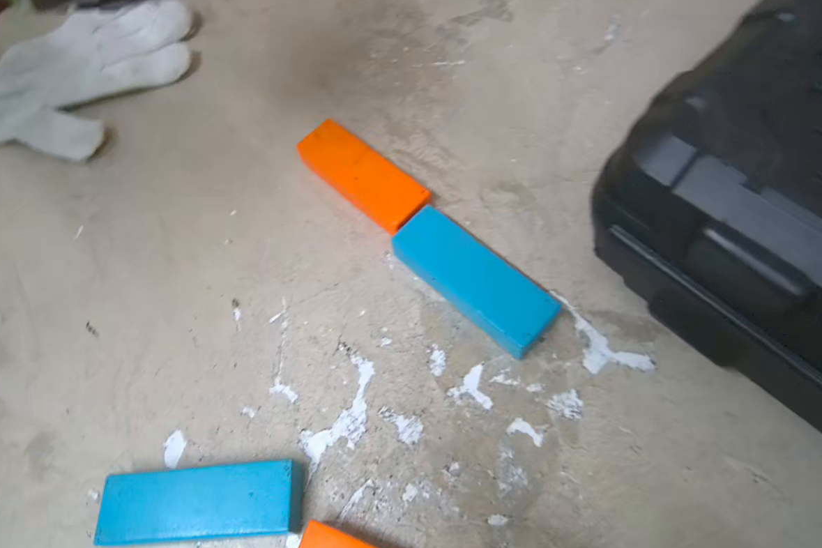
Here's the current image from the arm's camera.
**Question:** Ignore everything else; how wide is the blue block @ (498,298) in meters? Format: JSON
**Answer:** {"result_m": 0.03}

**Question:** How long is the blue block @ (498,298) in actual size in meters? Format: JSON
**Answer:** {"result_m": 0.09}

